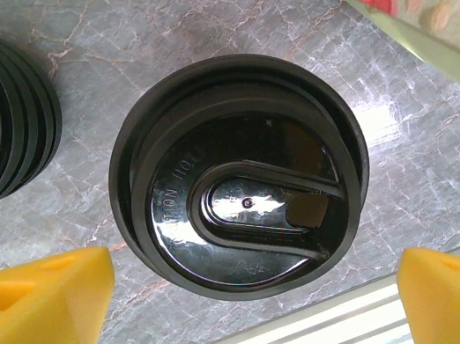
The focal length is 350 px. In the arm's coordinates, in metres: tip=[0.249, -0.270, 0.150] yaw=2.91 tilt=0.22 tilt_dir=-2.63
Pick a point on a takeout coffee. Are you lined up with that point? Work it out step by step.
Takeout coffee: at (241, 179)
Where the gripper would land: (246, 229)
Gap right in the image ~ -0.001 m
Gap up in the image ~ 0.017 m
Image right, in the arm's axes = (cos(yaw), sin(yaw)) = (cos(2.91), sin(2.91)) = (-0.973, 0.230)
Image up, in the arm's axes = (-sin(yaw), cos(yaw)) = (-0.230, -0.973)
Move = gap right * image right + gap up * image up = -0.001 * (-0.973, 0.230) + 0.017 * (-0.230, -0.973) = (-0.003, -0.017) m
New position = tip + move = (0.249, -0.270) + (-0.003, -0.017) = (0.246, -0.287) m
Distance to move = sqrt((-0.003)**2 + (-0.017)**2) = 0.017 m
Lined up (within 0.02 m)? 0.017 < 0.02, so yes
